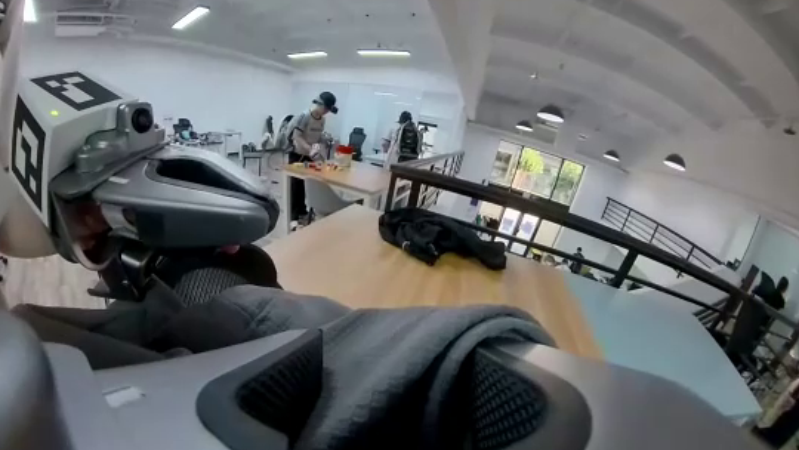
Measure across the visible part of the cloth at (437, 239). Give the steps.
True span ~ 57.4 cm
Edges: (379, 220), (505, 262)
Span in the image = sqrt((505 - 379)**2 + (262 - 220)**2) = 133 px
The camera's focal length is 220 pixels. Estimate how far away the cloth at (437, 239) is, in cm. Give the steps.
Distance = focal length * true span / span in the image = 220 * 57.4 / 133 = 94.9 cm
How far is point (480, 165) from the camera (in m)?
6.74
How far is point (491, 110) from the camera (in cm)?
590.3
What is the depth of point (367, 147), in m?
6.02
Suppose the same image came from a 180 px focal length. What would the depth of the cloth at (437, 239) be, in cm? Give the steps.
Distance = focal length * true span / span in the image = 180 * 57.4 / 133 = 77.7 cm
